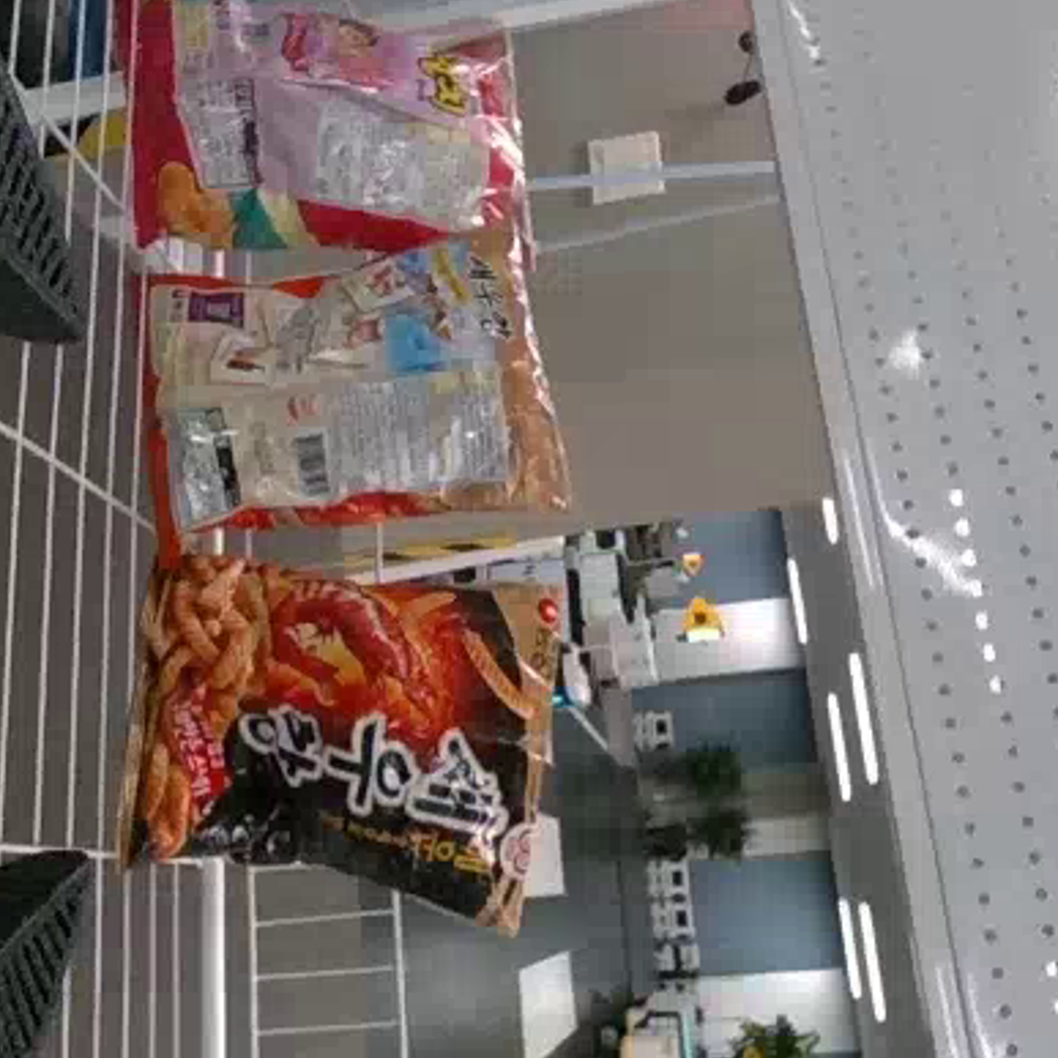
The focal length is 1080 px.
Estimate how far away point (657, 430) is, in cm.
186.9
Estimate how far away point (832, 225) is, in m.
0.583
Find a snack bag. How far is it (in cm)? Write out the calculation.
Location: (356, 728)
Edges: (132, 716), (543, 762)
Size in pixels = √((543 - 132)² + (762 - 716)²) = 414 px
Actual size ≈ 19.0 cm
Depth = focal length · actual size / size in pixels = 1080 · 19.0 / 414 = 49.6 cm
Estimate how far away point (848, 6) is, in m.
0.619
